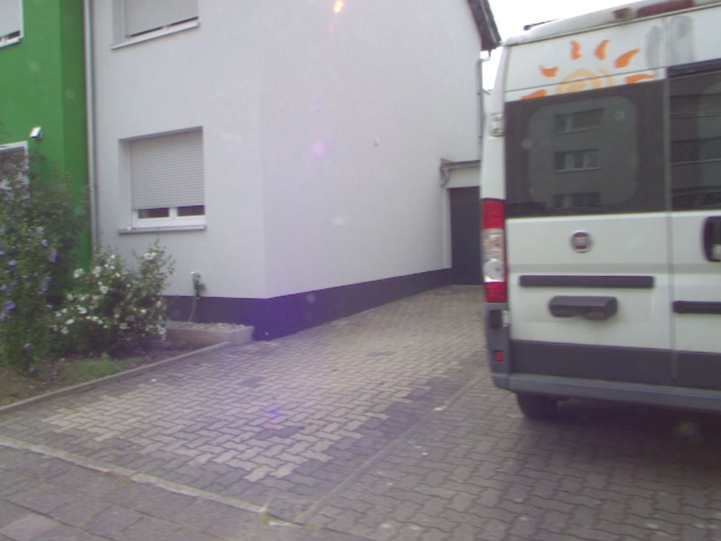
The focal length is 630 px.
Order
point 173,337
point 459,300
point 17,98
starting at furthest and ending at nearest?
point 459,300 → point 17,98 → point 173,337

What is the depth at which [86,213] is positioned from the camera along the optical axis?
910 cm

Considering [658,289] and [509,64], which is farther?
[509,64]

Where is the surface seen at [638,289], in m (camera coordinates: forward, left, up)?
(3.58, -1.47, -0.09)

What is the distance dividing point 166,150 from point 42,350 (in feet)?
11.6

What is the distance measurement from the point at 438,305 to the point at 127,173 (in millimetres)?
5512

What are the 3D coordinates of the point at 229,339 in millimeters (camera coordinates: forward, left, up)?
(7601, 1609, -803)

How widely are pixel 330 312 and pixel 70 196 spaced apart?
3927 millimetres

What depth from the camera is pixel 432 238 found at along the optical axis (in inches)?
513

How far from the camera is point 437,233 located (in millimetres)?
13236

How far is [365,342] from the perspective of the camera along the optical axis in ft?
25.8

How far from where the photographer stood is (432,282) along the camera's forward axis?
12964mm

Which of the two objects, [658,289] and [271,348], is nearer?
[658,289]

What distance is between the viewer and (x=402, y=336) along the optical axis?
26.9 feet

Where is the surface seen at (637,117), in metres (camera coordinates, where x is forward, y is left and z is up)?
(3.48, -1.45, 0.78)

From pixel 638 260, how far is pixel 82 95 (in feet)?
27.0

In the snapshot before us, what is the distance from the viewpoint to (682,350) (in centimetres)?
353

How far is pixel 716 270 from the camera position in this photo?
3.44 meters

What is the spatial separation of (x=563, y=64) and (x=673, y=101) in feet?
2.13

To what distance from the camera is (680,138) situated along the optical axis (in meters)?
3.44

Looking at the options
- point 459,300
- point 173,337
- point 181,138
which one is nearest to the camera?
point 173,337

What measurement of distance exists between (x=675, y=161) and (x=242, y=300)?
5.62 meters

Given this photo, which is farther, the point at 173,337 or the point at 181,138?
the point at 181,138
